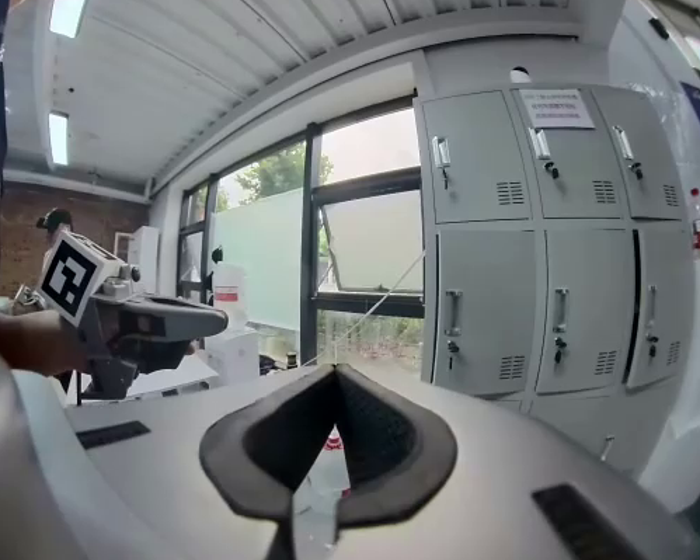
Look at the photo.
Camera-wise, the spot at pixel 404,121 or the spot at pixel 452,83, which is closer?
The spot at pixel 452,83

camera to the spot at pixel 365,337 distance pls
Use feet.
5.0 feet

Give me the range from the camera to the spot at pixel 401,360. Use feet.
4.7 feet

Range to the spot at pixel 184,93? Use feet.
3.9 feet

Given 11 feet, is the spot at pixel 406,194 nearer the camera than that?
Yep

How far does the spot at pixel 152,362 lie from the point of view of this shot? Use feet.
0.6 feet

What is the true 3D distance from the spot at pixel 401,360 to the spot at pixel 406,194? Use feet.
3.8 feet

